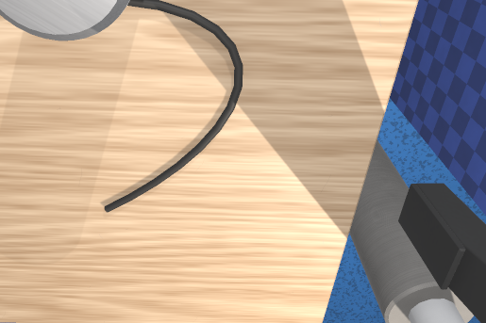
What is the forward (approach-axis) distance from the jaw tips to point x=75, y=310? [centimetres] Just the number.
22.5
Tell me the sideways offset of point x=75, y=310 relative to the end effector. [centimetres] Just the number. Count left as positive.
+12.2
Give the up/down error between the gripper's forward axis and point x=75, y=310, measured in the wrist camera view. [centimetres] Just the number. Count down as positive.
+33.2
